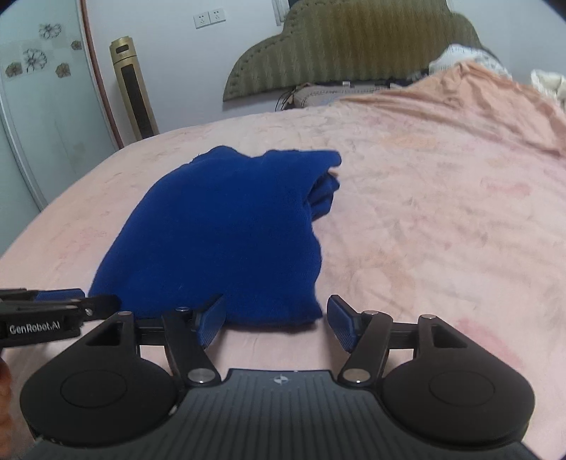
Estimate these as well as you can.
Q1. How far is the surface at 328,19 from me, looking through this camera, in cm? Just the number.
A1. 106.6

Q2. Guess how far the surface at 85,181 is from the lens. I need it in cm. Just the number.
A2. 55.8

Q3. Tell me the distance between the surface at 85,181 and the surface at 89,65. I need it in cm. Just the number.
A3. 118.5

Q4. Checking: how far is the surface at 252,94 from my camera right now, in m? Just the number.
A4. 1.349

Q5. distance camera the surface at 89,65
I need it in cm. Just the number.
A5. 101.9

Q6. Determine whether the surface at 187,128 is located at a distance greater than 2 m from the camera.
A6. no

